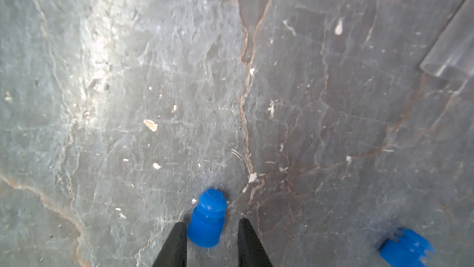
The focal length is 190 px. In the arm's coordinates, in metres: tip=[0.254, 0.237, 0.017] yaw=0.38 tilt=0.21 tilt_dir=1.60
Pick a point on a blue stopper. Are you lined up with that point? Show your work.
Blue stopper: pixel (205, 228)
Spot straight below the gripper: (210, 237)
Error right in the picture: about -0.003 m
Error up in the picture: about 0.006 m
Picture right, in the arm's axes = (cos(yaw), sin(yaw)) = (cos(0.38), sin(0.38)) = (0.929, 0.371)
Picture up, in the arm's axes = (-sin(yaw), cos(yaw)) = (-0.371, 0.929)
Move = error right * picture right + error up * picture up = -0.003 * (0.929, 0.371) + 0.006 * (-0.371, 0.929) = (-0.005, 0.004) m
New position = tip + move = (0.254, 0.237) + (-0.005, 0.004) = (0.249, 0.241) m
Length of the move = sqrt((-0.005)^2 + 0.004^2) = 0.006 m
Lined up (within 0.02 m)? 0.006 < 0.02, so yes
